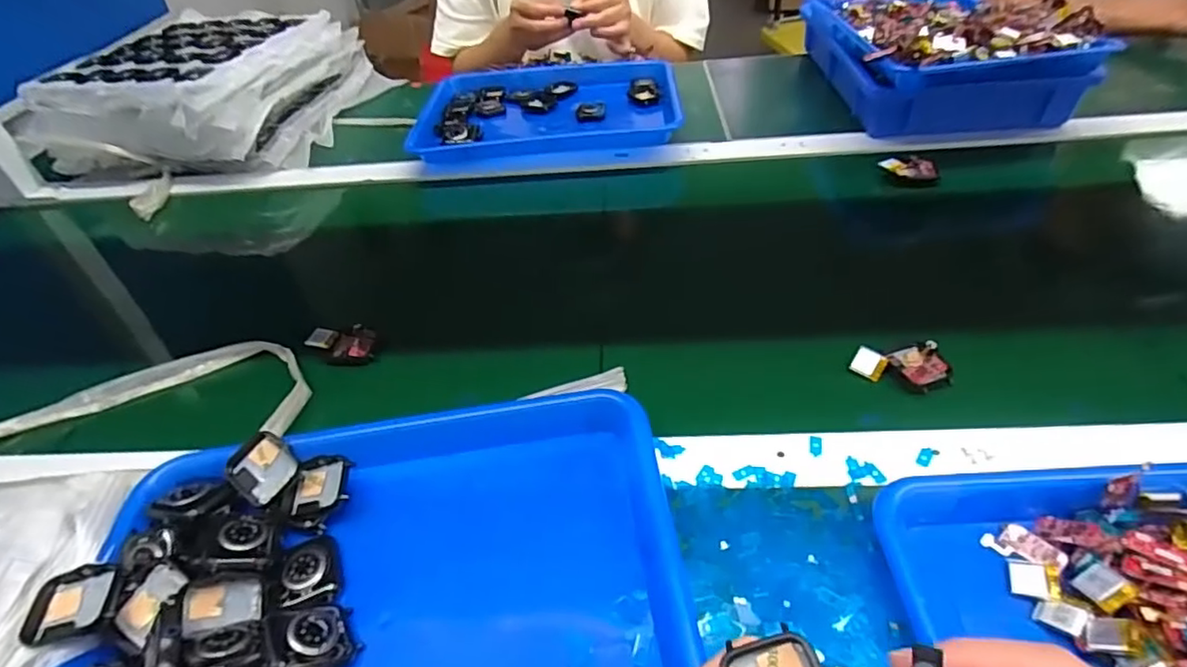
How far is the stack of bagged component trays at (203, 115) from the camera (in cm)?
83.8
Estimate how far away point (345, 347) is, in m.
0.502
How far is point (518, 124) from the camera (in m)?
0.788
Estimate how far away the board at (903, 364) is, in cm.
44.5
